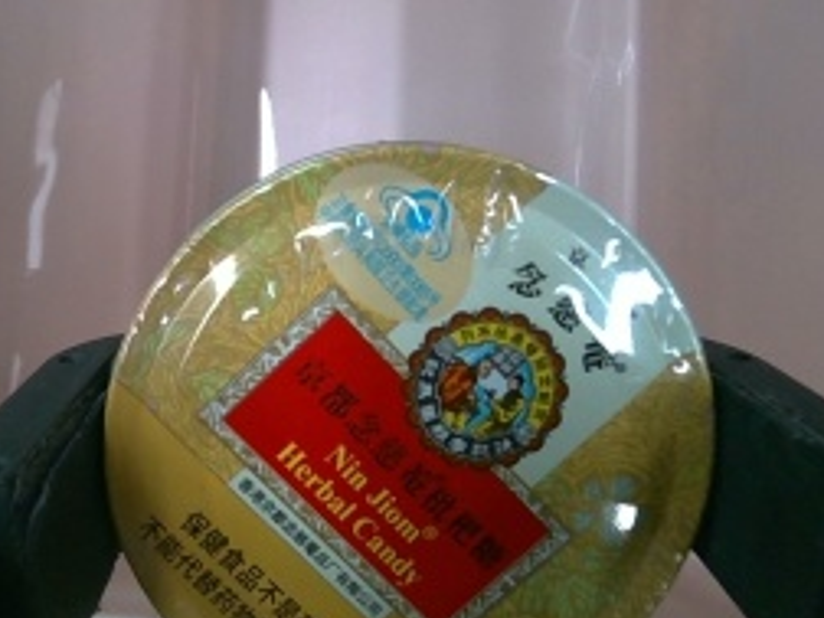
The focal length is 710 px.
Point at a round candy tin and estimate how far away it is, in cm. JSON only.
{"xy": [410, 394], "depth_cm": 6.9}
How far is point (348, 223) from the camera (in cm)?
6.7
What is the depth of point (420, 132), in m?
0.238
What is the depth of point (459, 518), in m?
0.070
